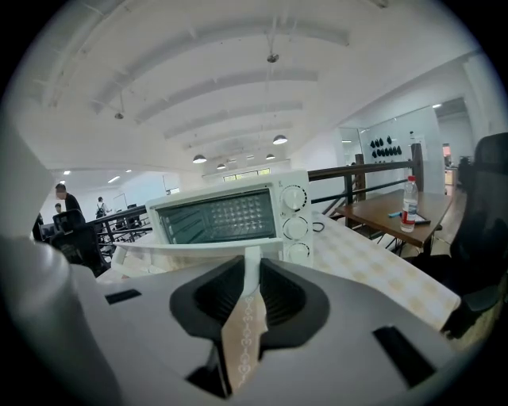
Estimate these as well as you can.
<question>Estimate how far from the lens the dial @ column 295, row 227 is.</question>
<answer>9.2in</answer>
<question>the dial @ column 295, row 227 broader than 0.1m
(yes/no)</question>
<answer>no</answer>
